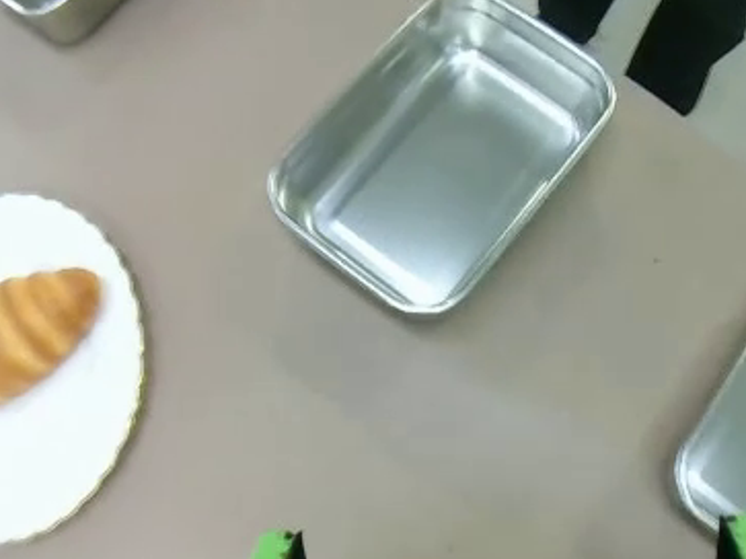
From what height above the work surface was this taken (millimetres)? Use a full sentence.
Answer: The lens's height over the work surface is 411 millimetres.
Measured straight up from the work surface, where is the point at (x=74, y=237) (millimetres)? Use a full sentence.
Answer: The point at (x=74, y=237) is 16 millimetres above the work surface.
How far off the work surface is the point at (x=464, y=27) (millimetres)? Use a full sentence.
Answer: The point at (x=464, y=27) is 28 millimetres above the work surface.
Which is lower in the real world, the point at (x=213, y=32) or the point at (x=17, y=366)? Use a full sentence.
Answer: The one that's lower is the point at (x=213, y=32).
